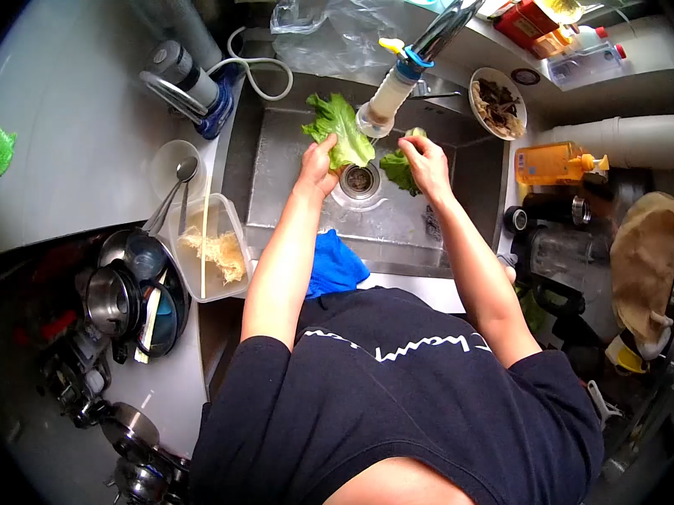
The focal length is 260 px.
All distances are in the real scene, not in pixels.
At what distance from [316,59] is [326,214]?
0.394 meters

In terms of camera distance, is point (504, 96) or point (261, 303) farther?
point (504, 96)

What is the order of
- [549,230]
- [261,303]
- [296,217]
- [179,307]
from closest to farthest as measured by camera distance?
[261,303]
[296,217]
[179,307]
[549,230]

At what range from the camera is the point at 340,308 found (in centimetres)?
38.0

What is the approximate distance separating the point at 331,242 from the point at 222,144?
10.97 inches

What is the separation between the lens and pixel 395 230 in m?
0.712

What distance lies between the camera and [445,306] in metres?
0.491

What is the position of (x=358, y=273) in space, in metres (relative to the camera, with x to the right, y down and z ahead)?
(0.040, 0.039, 0.488)

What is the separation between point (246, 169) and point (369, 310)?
471 millimetres

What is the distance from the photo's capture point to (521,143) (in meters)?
0.511

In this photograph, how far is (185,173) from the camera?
40.4 centimetres

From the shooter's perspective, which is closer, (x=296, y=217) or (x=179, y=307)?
(x=296, y=217)

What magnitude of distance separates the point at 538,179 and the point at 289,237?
589 millimetres

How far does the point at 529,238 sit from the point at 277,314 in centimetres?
56.8

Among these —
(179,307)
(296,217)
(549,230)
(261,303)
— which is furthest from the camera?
(549,230)

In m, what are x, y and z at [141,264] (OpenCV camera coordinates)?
(-0.370, 0.027, 0.388)

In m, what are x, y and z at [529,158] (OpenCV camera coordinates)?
(0.447, -0.214, 0.451)

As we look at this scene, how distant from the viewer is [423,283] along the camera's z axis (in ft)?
1.712

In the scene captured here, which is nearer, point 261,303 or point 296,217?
point 261,303

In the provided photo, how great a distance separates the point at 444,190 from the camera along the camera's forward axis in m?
0.348

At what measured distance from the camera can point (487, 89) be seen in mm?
431

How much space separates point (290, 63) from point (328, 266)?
1.294 ft

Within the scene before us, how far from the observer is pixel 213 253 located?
391 millimetres
